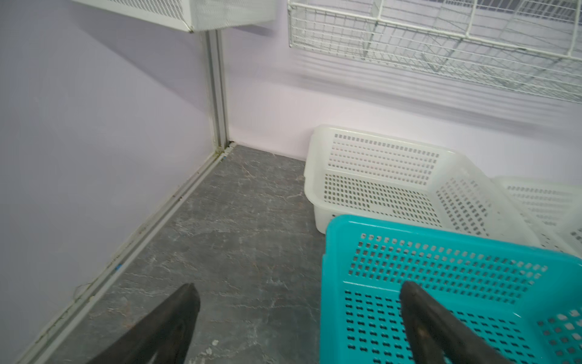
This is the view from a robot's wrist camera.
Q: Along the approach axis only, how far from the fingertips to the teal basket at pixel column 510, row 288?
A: 4.9 in in the pointing direction.
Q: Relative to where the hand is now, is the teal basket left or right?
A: Right, that's it.
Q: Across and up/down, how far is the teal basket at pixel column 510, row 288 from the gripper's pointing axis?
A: It's 11.9 in right and 6.6 in down in the gripper's frame.
